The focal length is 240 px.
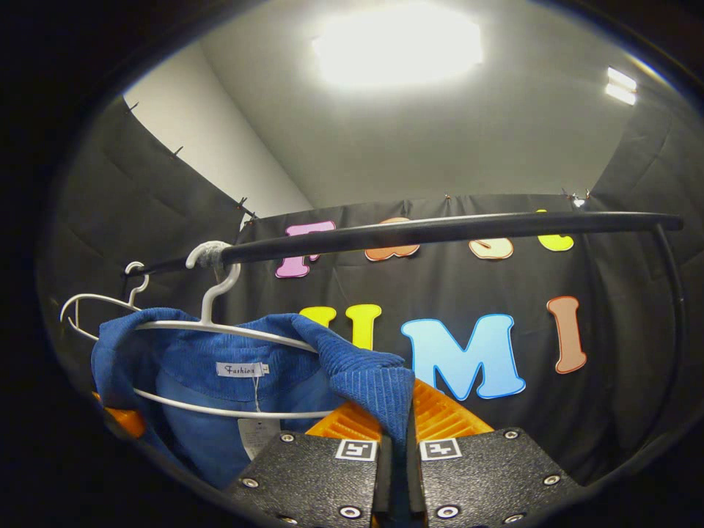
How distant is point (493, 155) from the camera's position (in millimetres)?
1719

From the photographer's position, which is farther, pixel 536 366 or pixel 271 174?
pixel 271 174

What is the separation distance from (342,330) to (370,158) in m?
1.979

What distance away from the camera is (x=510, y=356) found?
500 mm

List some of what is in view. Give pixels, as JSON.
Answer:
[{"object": "small empty hanger", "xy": [99, 300]}, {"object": "white hanger", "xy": [215, 328]}]

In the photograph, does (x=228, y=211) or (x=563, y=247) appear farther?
(x=228, y=211)

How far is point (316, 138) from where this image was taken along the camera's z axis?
1.912 meters

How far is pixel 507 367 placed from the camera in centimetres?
48.6

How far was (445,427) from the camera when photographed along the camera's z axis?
0.223ft

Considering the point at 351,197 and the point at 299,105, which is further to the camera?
the point at 351,197

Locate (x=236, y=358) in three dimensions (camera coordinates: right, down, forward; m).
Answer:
(-0.119, 0.101, 0.195)

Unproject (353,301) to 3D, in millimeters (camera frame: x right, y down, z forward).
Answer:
(4, 147, 818)

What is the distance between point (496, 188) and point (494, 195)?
5.139 feet

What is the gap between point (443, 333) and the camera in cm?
62.0

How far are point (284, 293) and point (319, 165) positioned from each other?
186.0 centimetres

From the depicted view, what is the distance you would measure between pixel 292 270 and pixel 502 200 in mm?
1034

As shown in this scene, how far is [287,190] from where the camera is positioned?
238.2cm

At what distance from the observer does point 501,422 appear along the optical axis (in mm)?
403
